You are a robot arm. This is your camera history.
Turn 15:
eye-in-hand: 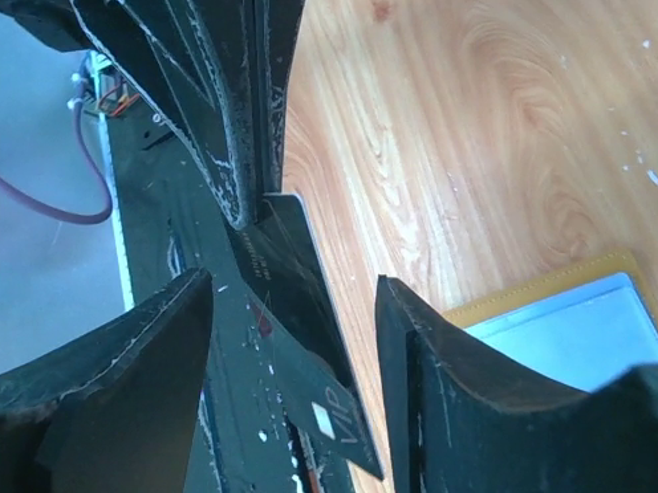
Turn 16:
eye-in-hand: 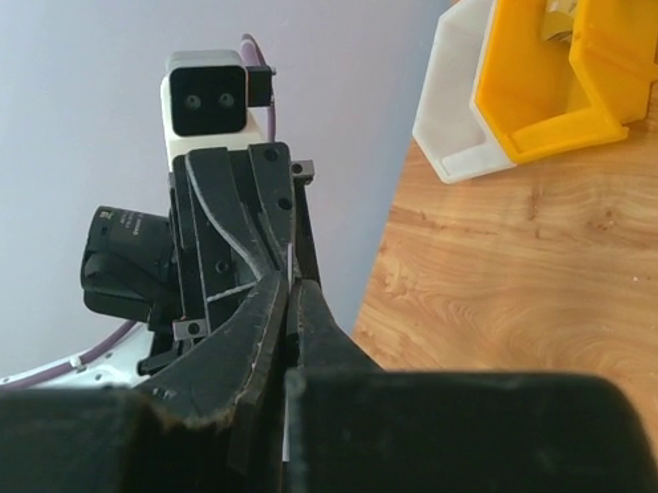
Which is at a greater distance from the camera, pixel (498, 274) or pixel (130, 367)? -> pixel (498, 274)
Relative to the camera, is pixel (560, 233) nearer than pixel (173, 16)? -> yes
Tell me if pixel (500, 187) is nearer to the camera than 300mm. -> no
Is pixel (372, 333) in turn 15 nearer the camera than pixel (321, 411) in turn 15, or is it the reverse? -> pixel (321, 411) in turn 15
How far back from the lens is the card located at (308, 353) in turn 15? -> 168mm
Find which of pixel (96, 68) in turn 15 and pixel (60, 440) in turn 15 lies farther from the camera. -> pixel (96, 68) in turn 15
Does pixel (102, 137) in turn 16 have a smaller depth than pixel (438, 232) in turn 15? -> no
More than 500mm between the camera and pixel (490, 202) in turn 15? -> no
